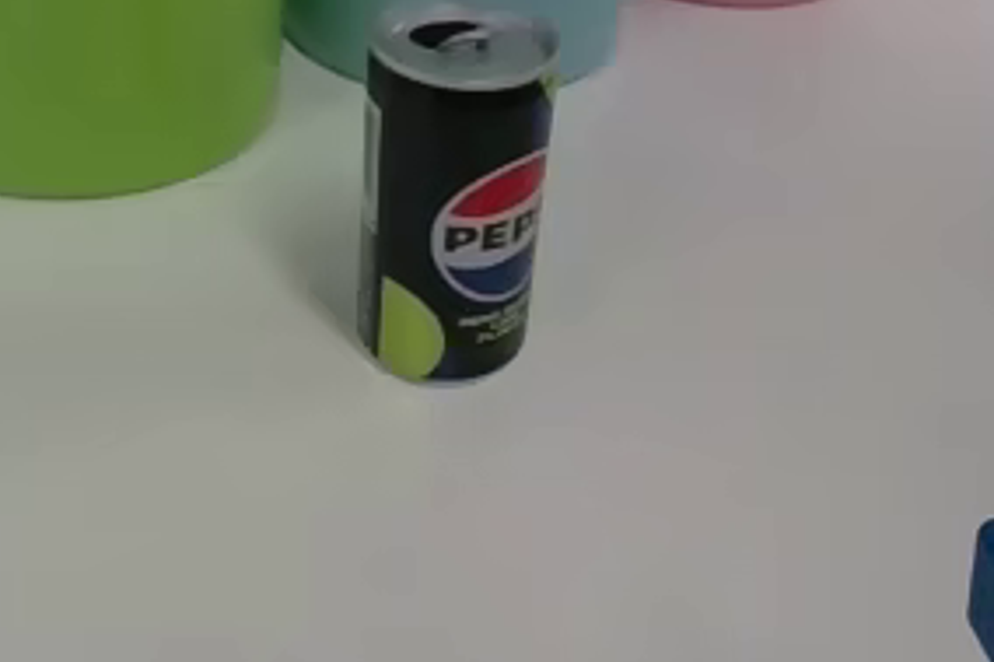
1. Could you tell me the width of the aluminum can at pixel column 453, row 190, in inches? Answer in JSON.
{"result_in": 1.9}
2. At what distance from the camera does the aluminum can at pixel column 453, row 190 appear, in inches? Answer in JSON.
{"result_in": 14.6}
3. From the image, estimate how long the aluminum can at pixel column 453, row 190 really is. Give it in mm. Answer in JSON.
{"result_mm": 108}
